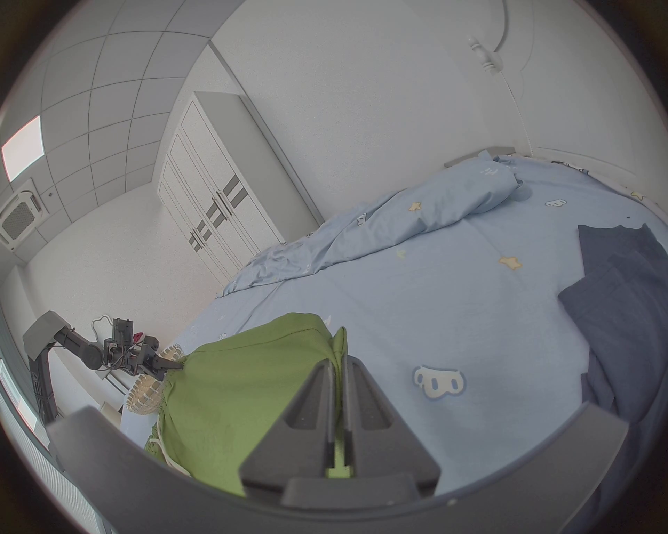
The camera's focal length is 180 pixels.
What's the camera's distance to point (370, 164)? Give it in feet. 4.1
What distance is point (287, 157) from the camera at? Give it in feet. 4.7
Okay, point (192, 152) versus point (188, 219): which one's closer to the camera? point (192, 152)
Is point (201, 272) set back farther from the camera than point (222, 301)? Yes
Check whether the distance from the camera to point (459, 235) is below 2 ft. Yes
